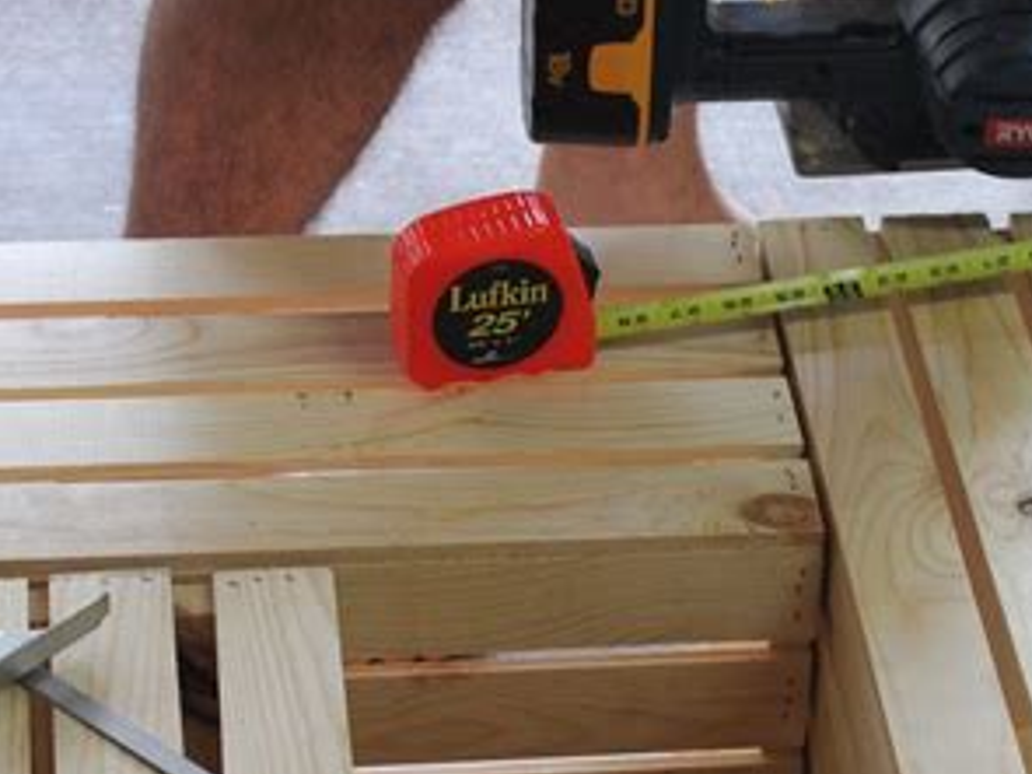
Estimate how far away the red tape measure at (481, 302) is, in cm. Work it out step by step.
Edges: (389, 291), (596, 291)
True span ~ 15.1 cm
Span in the image = 596 - 389 = 207 px
Focal length ~ 3240 px
Distance = focal length * true span / span in the image = 3240 * 15.1 / 207 = 236.3 cm
